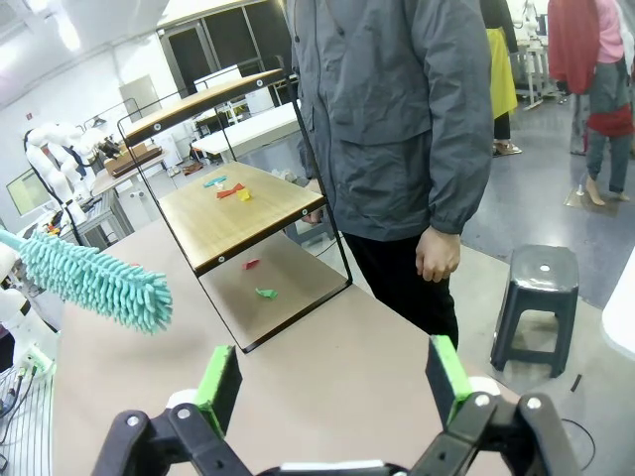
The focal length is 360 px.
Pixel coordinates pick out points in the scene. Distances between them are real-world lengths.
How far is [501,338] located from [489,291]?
1.565 ft

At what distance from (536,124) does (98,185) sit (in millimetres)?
3975

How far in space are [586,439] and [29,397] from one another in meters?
1.700

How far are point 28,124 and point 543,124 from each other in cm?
691.7

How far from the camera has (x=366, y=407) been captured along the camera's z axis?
38.2 cm

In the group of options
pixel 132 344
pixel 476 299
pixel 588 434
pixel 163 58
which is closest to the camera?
pixel 132 344

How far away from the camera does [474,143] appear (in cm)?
49.4

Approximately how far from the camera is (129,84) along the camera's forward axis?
4969 millimetres

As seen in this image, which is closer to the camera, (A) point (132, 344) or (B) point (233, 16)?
(A) point (132, 344)

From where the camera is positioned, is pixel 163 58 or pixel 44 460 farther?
pixel 163 58

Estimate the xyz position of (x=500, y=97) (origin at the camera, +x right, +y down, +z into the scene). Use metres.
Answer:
(1.430, -1.173, 2.382)

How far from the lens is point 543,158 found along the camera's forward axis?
2422 mm

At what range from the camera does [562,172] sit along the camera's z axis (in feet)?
7.088

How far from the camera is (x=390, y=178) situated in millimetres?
636

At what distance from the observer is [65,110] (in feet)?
14.358

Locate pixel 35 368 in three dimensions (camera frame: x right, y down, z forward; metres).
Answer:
(-0.837, 0.359, 0.771)

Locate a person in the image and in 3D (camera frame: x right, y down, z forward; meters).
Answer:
(397, 119), at (0.132, -0.213, 0.563)

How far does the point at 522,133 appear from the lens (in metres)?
2.933
